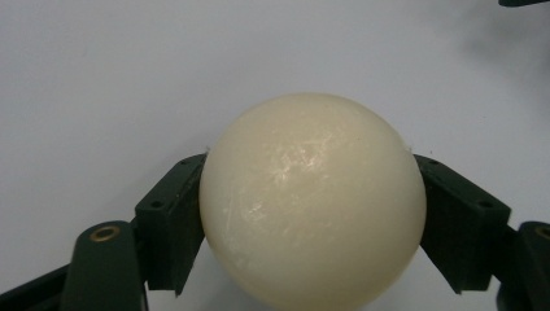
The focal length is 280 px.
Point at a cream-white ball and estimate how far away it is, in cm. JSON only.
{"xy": [314, 196], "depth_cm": 6.8}
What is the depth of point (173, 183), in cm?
7.8
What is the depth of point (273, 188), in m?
0.070
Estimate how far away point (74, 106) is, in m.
0.164
